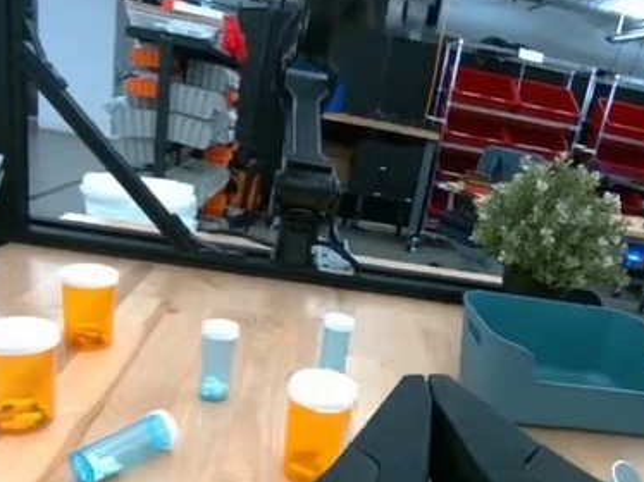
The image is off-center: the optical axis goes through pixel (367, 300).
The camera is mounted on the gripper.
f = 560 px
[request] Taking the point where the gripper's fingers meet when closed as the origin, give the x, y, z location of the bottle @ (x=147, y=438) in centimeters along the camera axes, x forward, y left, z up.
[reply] (24.4, 15.1, -6.9)
